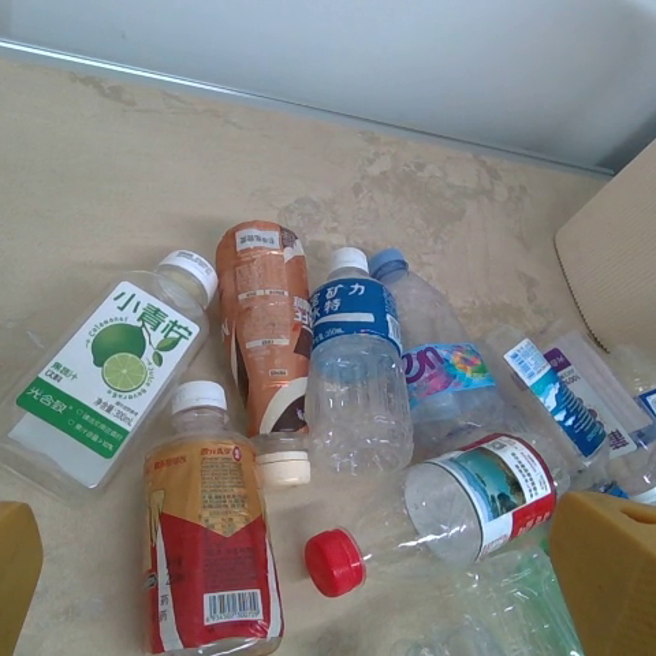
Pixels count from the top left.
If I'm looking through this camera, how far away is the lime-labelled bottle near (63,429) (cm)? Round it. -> Around 25 cm.
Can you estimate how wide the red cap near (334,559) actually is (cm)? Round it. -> 3 cm wide.
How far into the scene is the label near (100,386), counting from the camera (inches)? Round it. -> 10 in or so.
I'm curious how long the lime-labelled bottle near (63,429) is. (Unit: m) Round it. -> Best guess, 0.16 m.
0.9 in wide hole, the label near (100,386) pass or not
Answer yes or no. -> No.
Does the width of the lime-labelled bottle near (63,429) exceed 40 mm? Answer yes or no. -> Yes.
